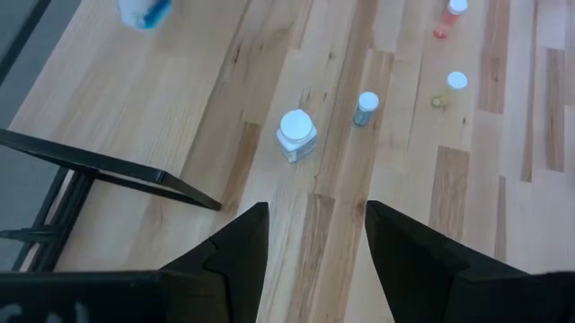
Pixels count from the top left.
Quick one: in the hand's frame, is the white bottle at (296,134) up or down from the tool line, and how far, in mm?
Shift 32 mm down.
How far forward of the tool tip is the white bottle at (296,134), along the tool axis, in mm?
Around 254 mm to go.
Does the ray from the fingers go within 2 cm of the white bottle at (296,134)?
No.
